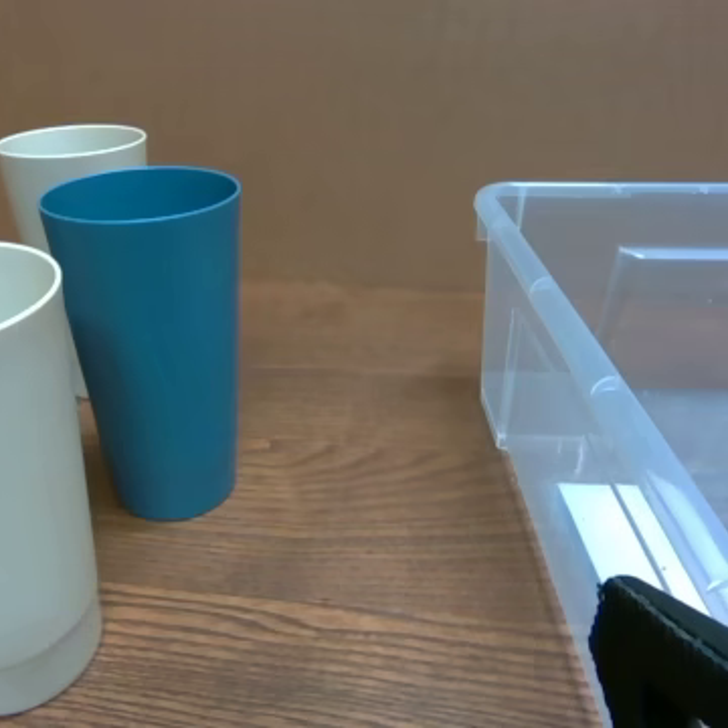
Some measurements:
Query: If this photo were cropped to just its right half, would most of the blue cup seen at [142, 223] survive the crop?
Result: no
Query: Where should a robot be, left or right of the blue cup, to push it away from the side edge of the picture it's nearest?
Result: left
